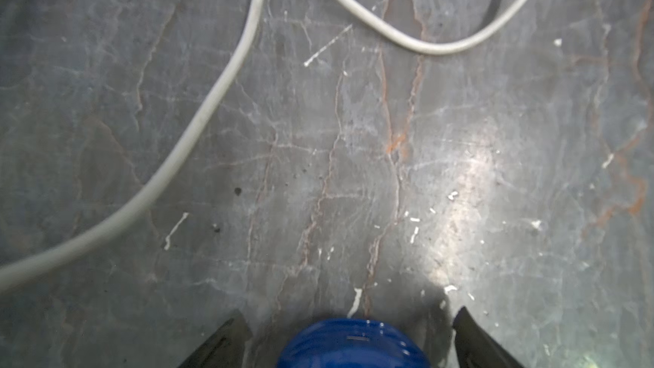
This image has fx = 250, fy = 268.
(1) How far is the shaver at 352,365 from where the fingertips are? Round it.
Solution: About 2 cm
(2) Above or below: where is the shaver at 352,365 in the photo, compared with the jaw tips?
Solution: Below
